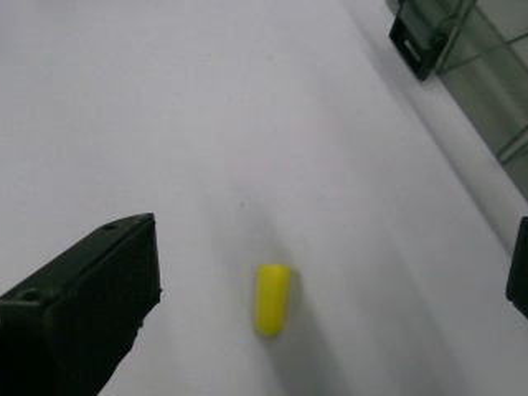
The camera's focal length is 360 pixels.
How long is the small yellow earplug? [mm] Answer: 24 mm
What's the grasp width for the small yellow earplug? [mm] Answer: 11 mm
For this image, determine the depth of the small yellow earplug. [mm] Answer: 127 mm
